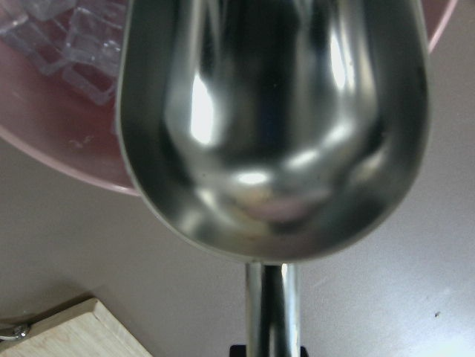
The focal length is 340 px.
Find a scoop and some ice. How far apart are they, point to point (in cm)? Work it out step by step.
Scoop: at (272, 115), depth ≈ 12.1 cm
Ice: at (13, 15), depth ≈ 13.7 cm
Difference in the image plane ≈ 11.1 cm
Depth difference = 13.7 - 12.1 = 1.6 cm
Straight-line distance = √(difference in the image plane² + depth difference²) = √(11.1² + 1.6²) = 11.2 cm
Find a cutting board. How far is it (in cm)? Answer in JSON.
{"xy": [84, 330], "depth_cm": 27.4}
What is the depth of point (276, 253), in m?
0.112
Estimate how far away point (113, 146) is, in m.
0.157
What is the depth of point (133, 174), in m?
0.108
